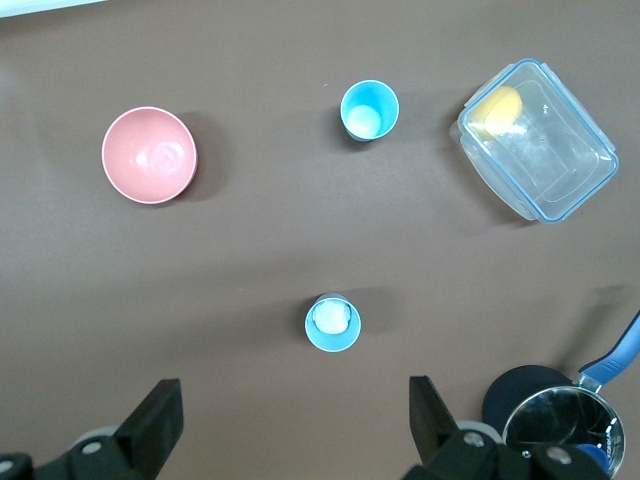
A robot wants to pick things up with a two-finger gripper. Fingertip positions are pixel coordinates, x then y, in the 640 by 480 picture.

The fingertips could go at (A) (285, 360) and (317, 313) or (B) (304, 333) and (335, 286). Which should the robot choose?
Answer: B

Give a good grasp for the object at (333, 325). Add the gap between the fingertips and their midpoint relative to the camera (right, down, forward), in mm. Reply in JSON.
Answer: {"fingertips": [[302, 319], [361, 315]], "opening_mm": 90, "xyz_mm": [15, 117, 593]}

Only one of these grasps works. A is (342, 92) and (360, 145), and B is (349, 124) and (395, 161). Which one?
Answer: A

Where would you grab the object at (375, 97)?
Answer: [[338, 103], [393, 130]]

